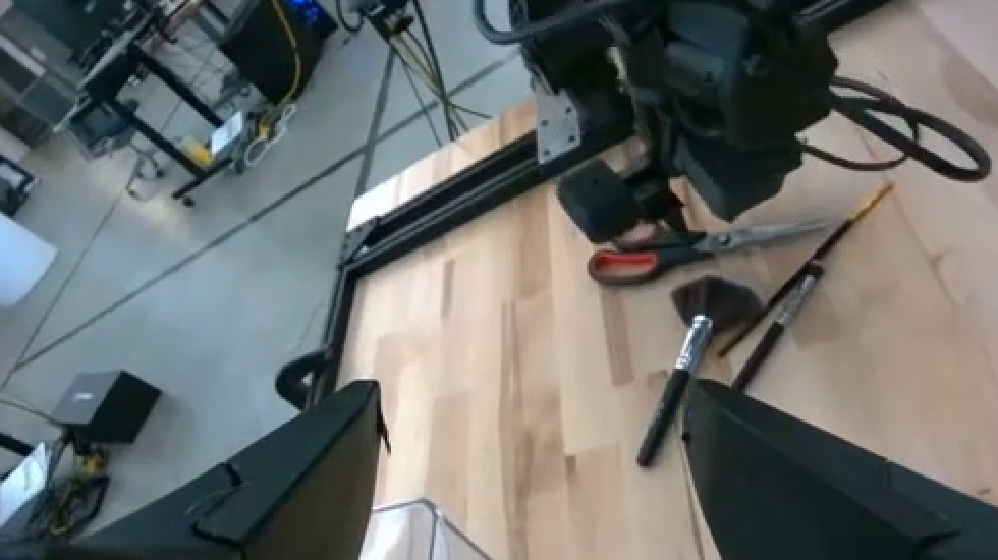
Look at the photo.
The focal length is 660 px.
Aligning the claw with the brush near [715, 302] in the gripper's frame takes 16.4 centimetres right and 11.7 centimetres down.
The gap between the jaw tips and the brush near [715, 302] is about 40.5 centimetres.
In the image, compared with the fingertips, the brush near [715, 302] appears higher.
